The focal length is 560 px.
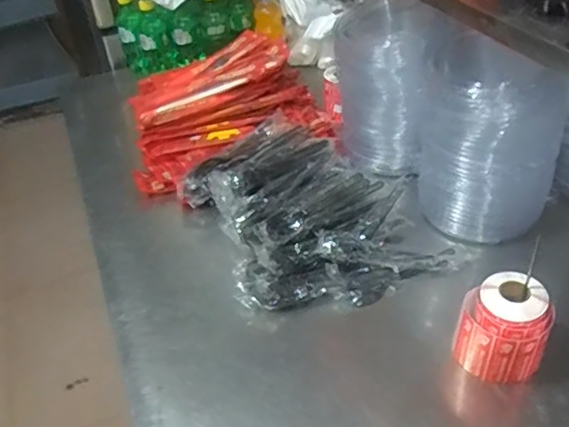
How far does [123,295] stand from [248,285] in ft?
0.566

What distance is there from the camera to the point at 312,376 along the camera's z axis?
63.5 cm

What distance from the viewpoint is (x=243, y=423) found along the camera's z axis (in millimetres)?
588

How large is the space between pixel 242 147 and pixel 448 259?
0.360 metres

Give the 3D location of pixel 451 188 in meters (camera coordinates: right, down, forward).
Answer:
(0.226, -0.034, 0.760)

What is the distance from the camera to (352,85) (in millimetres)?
883

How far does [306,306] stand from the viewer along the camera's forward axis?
2.301 feet

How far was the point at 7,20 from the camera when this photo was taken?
2515 millimetres

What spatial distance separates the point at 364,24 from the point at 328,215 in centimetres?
30.1

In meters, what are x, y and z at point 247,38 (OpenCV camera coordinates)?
(-0.076, -0.359, 1.153)

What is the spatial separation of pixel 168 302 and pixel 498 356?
408 mm

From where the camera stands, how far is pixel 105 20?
1341mm

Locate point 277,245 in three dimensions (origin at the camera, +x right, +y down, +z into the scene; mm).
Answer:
(-9, 41, 731)

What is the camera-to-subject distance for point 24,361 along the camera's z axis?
183.9 cm

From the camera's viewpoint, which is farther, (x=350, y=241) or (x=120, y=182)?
(x=120, y=182)

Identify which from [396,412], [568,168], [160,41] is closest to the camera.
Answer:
[396,412]

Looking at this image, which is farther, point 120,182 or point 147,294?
point 120,182

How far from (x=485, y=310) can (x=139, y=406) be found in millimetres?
382

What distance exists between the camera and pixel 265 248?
73.4cm

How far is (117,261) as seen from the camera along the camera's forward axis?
812 millimetres

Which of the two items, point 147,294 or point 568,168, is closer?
point 147,294

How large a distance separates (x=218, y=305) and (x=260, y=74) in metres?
0.482

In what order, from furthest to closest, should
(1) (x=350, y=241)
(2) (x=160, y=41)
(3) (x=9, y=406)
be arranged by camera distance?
(3) (x=9, y=406) → (2) (x=160, y=41) → (1) (x=350, y=241)
